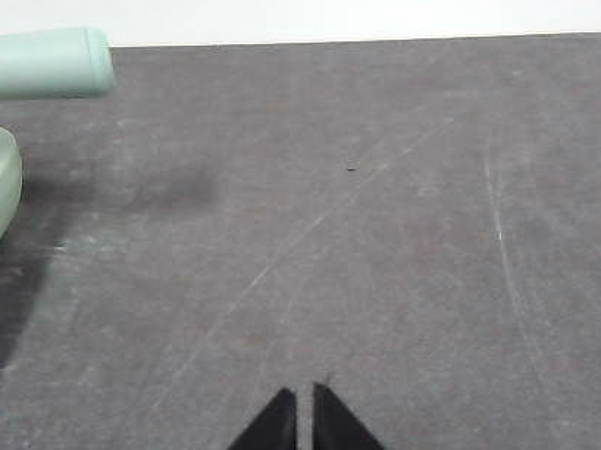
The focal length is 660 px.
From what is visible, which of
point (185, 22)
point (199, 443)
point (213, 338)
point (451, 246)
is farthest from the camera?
point (185, 22)

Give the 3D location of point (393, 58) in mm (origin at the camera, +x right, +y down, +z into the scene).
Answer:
(91, -163, 656)

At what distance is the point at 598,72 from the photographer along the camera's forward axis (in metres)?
0.61

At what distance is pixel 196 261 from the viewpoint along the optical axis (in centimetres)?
36.1

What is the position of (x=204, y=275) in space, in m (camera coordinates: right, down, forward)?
(-0.051, 0.027, 0.349)

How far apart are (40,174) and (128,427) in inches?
9.59

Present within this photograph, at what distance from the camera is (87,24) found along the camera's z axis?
67.8 cm

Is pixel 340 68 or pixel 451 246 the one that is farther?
pixel 340 68

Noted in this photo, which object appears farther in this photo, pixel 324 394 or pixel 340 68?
pixel 340 68

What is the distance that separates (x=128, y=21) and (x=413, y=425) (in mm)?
551

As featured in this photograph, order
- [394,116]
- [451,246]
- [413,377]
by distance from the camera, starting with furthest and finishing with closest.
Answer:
[394,116] > [451,246] > [413,377]

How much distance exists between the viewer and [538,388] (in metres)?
0.28

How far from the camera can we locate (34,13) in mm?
670

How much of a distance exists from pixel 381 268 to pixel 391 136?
174mm

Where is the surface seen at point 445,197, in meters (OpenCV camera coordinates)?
(0.092, -0.017, 0.418)

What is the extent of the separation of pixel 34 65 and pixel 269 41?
0.43 m

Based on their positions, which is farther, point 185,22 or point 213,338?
point 185,22

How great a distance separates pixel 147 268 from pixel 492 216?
204 mm

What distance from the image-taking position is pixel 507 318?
31.8cm

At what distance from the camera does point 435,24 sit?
700 mm

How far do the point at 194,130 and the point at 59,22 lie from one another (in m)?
0.26

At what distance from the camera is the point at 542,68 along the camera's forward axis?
24.69 inches

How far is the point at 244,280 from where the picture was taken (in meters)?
0.34
